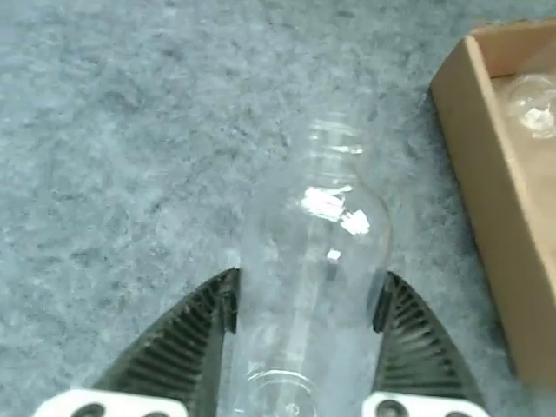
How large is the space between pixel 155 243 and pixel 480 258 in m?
0.152

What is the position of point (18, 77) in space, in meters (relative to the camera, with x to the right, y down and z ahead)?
(-0.133, -0.065, 0.194)

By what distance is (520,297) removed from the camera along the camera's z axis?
160 mm

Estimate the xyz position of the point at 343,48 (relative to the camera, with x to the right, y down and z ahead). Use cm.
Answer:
(3.0, -8.6, 21.0)

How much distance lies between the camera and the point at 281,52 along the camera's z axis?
207 mm

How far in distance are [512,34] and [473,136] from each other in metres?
0.050

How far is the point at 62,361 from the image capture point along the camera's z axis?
0.541 feet

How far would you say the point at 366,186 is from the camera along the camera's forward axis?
7.31 inches

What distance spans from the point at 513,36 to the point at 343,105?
0.266 ft

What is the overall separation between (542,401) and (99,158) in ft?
0.758

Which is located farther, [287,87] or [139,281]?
[287,87]

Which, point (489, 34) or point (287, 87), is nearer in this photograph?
point (489, 34)

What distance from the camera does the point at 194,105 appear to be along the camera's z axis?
0.196m

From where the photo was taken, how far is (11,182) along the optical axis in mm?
181

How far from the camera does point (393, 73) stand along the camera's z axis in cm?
20.8

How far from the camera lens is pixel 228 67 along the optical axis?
20.3cm

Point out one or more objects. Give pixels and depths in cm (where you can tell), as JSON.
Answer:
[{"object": "cardboard box", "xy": [473, 166], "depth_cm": 17.6}, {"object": "clear bottle", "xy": [330, 218]}]
